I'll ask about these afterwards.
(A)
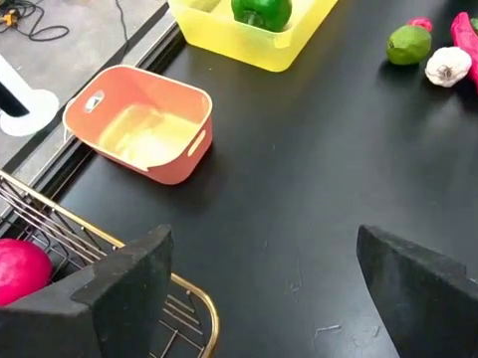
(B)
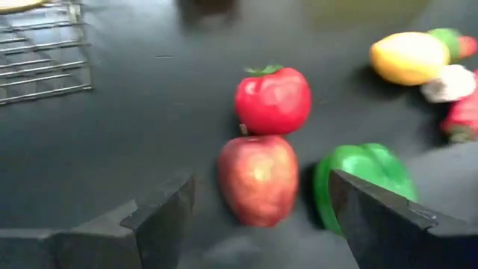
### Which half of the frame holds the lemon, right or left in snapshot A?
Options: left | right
right

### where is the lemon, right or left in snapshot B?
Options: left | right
right

